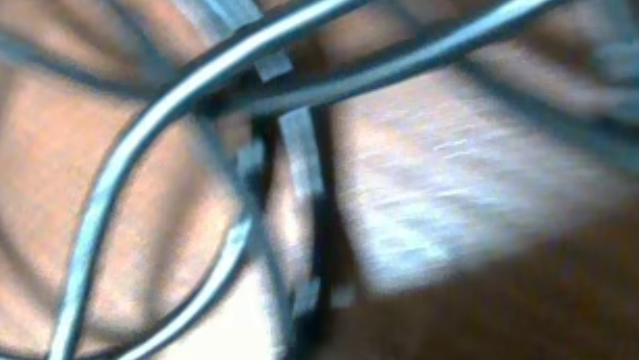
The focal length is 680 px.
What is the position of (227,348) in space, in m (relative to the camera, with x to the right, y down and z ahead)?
(-0.015, 0.028, 0.111)

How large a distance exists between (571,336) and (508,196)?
19 mm

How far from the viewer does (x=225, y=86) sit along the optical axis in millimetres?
100

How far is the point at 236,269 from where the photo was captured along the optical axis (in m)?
0.108

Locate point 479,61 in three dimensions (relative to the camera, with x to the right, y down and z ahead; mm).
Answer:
(20, -15, 87)

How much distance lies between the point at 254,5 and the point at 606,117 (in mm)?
53

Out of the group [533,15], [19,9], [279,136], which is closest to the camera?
[533,15]

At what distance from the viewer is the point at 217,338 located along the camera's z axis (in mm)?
112

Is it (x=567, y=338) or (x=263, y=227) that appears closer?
(x=567, y=338)

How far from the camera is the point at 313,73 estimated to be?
0.098 metres

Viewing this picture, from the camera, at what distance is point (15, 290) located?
0.456ft

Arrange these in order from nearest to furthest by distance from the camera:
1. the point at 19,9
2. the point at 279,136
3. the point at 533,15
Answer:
the point at 533,15 → the point at 279,136 → the point at 19,9

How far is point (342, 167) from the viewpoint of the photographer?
98 millimetres

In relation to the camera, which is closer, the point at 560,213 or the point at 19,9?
the point at 560,213

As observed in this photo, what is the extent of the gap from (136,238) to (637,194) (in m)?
0.081

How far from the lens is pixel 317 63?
9.9 cm

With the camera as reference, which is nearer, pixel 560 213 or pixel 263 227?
pixel 560 213

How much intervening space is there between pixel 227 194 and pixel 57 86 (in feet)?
0.152

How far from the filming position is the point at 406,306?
0.094m

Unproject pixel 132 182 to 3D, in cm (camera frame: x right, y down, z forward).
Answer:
(-3.4, 0.0, 12.0)

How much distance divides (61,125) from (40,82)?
10 millimetres

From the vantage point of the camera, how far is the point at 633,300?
0.261ft

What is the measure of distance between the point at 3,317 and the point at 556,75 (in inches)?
4.76
